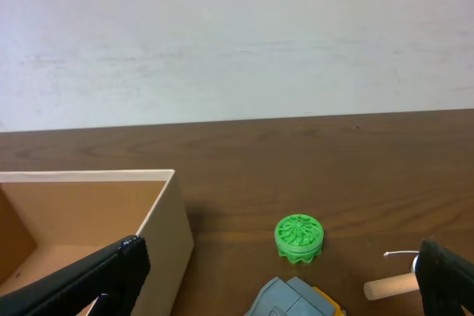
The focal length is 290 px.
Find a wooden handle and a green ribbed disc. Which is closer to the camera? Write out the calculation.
Wooden handle: pixel (395, 285), depth ≈ 25.3 cm
Green ribbed disc: pixel (299, 231), depth ≈ 29.7 cm
Comparison: 25.3 < 29.7
Answer: wooden handle
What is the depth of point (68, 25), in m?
0.508
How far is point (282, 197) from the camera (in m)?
0.388
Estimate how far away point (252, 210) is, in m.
0.367
